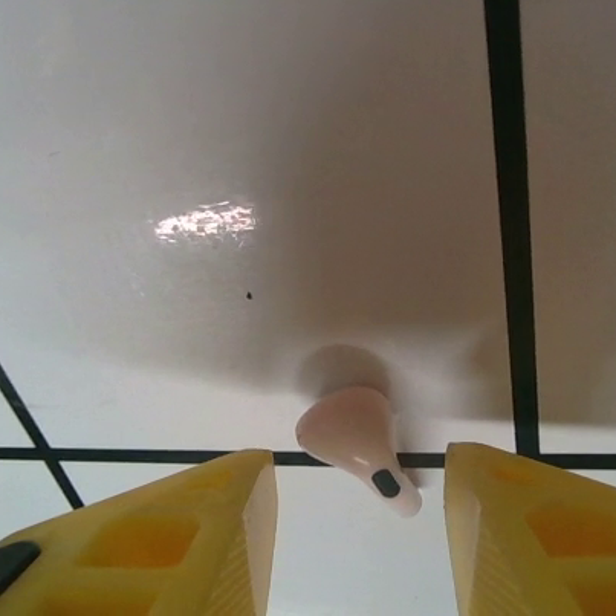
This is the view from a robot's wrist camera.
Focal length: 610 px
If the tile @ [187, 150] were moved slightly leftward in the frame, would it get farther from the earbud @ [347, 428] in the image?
yes
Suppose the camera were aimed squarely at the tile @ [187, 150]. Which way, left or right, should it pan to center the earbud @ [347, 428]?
right
